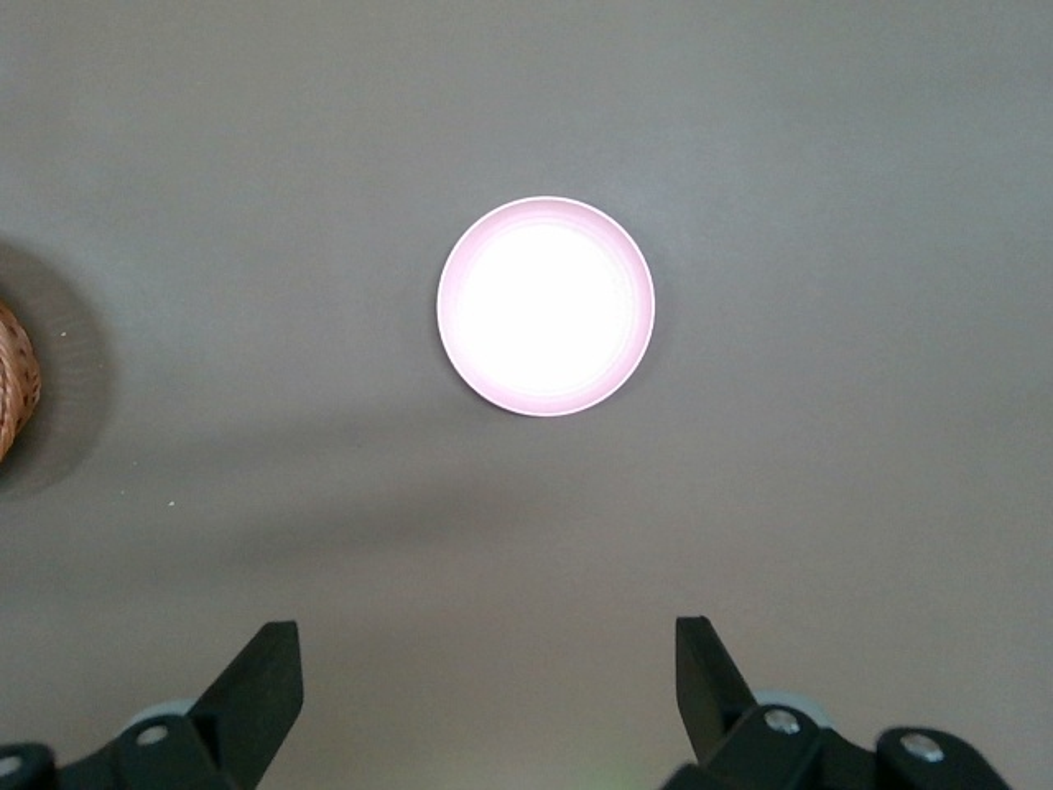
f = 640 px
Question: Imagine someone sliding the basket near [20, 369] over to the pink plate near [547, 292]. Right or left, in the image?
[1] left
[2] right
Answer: [2]

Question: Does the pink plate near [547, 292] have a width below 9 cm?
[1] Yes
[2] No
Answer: [2]

